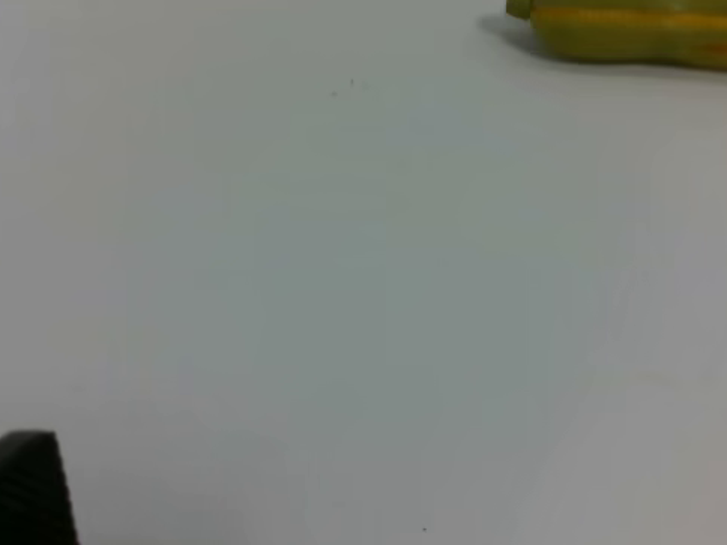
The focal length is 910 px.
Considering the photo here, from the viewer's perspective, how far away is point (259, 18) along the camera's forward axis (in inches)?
20.48

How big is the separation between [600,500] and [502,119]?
0.21 metres

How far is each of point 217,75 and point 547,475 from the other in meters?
0.28

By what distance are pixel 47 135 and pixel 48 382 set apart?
0.479ft

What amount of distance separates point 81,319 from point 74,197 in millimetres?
72

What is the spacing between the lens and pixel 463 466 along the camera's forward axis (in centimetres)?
34.6

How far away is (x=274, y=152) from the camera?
45.4 cm

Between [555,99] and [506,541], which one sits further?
[555,99]

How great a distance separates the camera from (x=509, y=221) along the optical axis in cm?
42.1

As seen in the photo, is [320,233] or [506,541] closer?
[506,541]

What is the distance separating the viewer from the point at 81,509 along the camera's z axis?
34.0cm

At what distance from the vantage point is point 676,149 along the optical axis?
0.45 metres

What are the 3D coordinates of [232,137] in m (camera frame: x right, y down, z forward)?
(-0.066, -0.068, 0.461)

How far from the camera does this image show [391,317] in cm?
39.0

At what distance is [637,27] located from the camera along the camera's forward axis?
460 millimetres

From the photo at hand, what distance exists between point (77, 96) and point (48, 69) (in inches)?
1.11

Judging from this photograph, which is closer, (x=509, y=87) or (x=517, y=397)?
(x=517, y=397)

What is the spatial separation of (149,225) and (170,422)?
105 millimetres

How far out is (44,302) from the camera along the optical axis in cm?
39.9

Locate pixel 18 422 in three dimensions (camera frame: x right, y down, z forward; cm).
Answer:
(-13.4, 5.8, 36.3)

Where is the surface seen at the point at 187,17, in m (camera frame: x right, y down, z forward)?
(-0.100, -0.145, 0.522)
